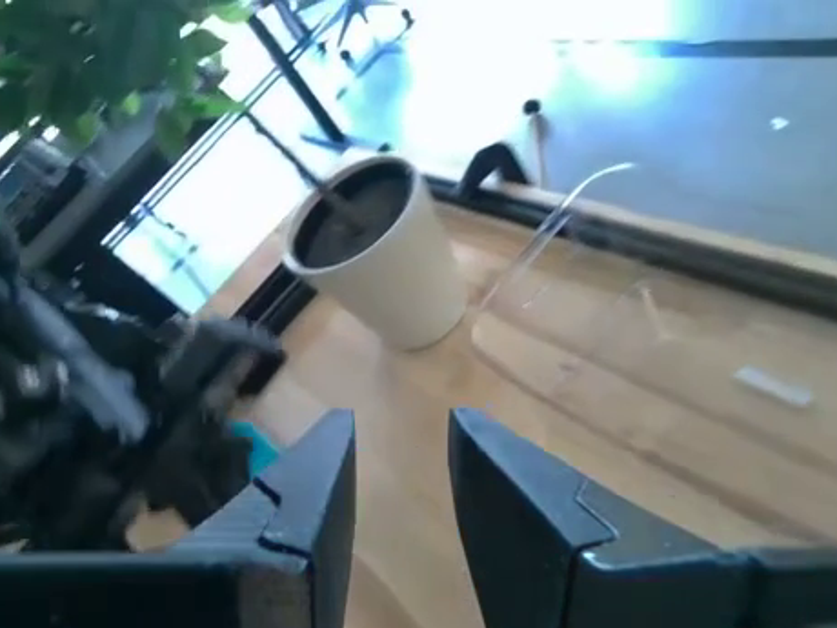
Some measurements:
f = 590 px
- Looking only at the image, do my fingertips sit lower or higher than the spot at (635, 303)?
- Lower
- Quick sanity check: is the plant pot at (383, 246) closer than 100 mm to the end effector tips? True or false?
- False
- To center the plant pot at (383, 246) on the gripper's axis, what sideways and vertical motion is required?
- Right by 13 mm and down by 41 mm
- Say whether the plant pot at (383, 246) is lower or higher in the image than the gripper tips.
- Higher
